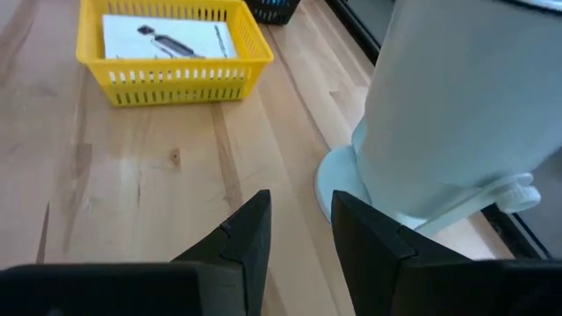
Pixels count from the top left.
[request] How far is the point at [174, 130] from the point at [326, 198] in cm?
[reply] approximately 14.5cm
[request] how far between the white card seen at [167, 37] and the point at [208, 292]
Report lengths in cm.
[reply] approximately 28.2cm
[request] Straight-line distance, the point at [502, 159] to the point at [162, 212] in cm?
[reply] approximately 20.5cm
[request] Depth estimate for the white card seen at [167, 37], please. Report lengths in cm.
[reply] approximately 26.8cm
